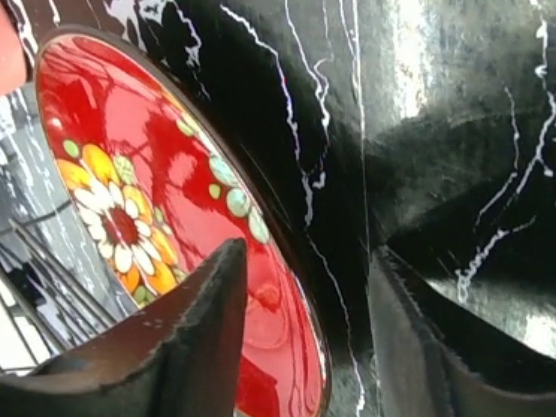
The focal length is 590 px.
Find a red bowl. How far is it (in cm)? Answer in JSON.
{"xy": [160, 193], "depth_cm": 22.0}
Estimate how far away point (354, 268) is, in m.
0.162
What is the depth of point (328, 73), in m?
0.132
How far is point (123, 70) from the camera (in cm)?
17.3
